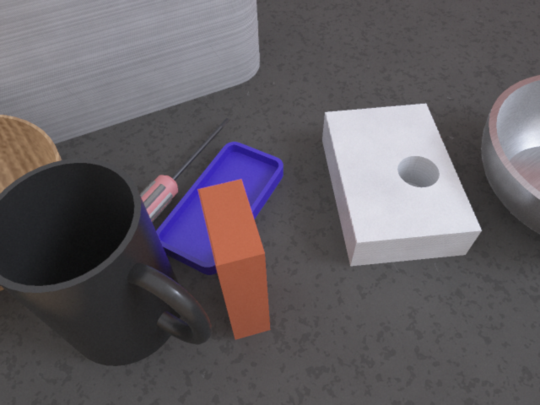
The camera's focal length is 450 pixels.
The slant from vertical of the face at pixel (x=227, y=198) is 90 degrees.
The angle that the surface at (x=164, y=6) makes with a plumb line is 0 degrees.
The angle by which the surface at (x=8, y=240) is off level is 90 degrees.
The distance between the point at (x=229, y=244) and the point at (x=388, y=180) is 14.6 centimetres.
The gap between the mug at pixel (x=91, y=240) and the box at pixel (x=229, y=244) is 1.1 centimetres.
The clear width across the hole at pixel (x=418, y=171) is 2.8 centimetres.
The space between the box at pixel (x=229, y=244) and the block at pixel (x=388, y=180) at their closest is 6.4 centimetres.
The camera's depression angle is 54 degrees.
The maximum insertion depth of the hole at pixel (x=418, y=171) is 3.0 centimetres.
